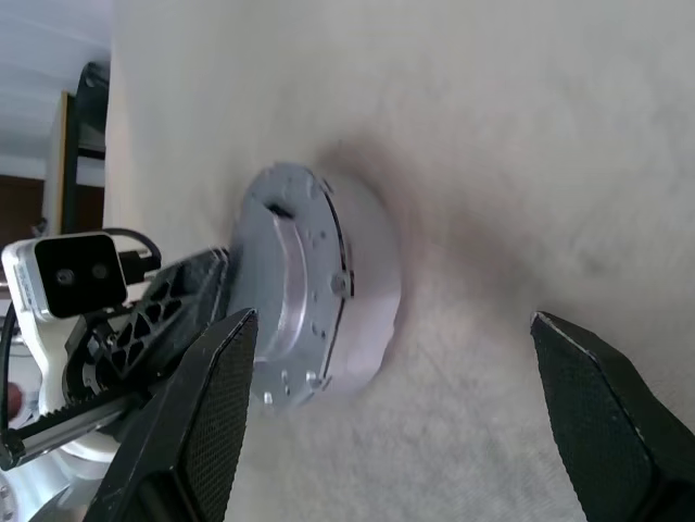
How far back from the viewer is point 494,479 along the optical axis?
0.384 feet

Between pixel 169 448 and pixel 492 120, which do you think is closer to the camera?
pixel 169 448

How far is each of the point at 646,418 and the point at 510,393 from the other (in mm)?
50

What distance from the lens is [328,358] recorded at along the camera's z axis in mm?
130

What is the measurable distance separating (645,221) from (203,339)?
0.318 feet

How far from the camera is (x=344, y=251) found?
0.126 meters

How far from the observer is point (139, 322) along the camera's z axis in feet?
0.607

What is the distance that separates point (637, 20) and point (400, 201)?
3.08 inches

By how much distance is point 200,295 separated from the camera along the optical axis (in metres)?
0.169

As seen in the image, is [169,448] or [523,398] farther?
[523,398]

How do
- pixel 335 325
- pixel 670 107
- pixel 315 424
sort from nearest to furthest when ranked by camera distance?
1. pixel 670 107
2. pixel 335 325
3. pixel 315 424

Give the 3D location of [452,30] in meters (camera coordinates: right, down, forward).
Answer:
(0.034, -0.072, 0.134)

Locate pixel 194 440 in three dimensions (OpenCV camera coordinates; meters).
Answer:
(-0.022, 0.027, 0.064)

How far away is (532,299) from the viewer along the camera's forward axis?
0.362ft

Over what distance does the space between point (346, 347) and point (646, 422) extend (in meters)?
0.082

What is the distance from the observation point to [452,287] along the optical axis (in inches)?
5.12

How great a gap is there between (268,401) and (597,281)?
0.110 metres

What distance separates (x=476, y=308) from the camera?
12.3 cm

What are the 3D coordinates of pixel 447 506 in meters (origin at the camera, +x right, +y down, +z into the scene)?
(0.032, 0.075, 0.130)

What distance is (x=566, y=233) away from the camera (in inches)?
4.12

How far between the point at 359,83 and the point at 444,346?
0.107 meters

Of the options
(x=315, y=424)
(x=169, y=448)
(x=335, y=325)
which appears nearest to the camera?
(x=169, y=448)

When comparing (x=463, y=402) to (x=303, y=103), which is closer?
(x=463, y=402)
